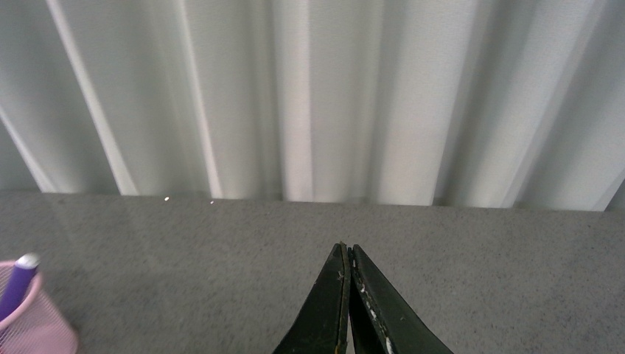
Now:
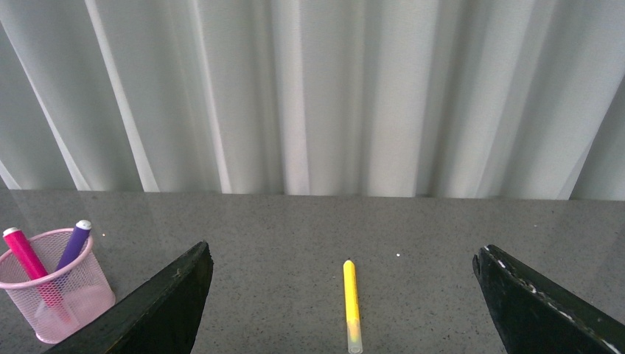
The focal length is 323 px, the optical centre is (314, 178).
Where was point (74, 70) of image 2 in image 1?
[26, 50]
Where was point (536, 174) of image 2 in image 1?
[570, 182]
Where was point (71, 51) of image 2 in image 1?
[20, 27]
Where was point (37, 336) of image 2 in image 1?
out of view
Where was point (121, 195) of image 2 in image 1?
[93, 198]
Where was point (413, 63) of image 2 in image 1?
[444, 52]
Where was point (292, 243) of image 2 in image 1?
[295, 265]
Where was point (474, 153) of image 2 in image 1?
[503, 158]
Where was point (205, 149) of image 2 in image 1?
[191, 146]
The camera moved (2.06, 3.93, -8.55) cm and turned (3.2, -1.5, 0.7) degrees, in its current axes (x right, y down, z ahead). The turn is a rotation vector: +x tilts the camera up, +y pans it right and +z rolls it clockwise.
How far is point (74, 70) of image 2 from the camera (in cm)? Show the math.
Same point in image 1: (26, 50)
Lens distortion: small
Without the rotation = (26, 50) rotated by (-3.2, 1.5, -0.7) degrees = (45, 76)
Disparity in x = 45 − 74 = -29 px
Pixels from centre = 45 − 314 = -269 px
Depth = (focal length × move right − pixels from centre × move ahead) / disparity = (323 × 2.06 − (-269) × (-8.55)) / (-29) = (665.38 − 2299.95) / (-29) = -1634.57 / (-29) = 56.4 cm
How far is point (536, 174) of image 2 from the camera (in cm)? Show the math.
Same point in image 1: (570, 182)
Lens distortion: small
Without the rotation = (570, 182) rotated by (-3.2, 1.5, -0.7) degrees = (585, 197)
Disparity in x = 585 − 536 = 49 px
Pixels from centre = 585 − 314 = 271 px
Depth = (focal length × move right − pixels from centre × move ahead) / disparity = (323 × 2.06 − 271 × (-8.55)) / 49 = (665.38 − (-2317.05)) / 49 = 2982.43 / 49 = 60.9 cm
